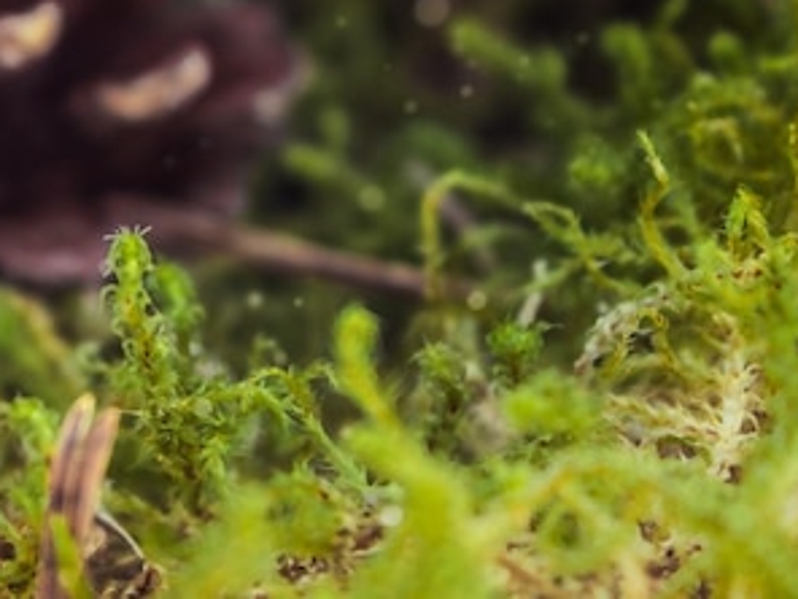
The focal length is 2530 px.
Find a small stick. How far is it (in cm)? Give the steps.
Pixel: (284, 252)
Opposite edges: (122, 214), (459, 292)
Size in pixels = √((459 − 122)² + (292 − 214)²) = 346 px
Physical size ≈ 2.8 cm
Depth = focal length × physical size ÷ size in pixels = 2530 × 2.8 ÷ 346 = 20.5 cm
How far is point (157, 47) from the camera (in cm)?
20.5
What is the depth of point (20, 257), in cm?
19.6
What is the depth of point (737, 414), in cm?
15.7
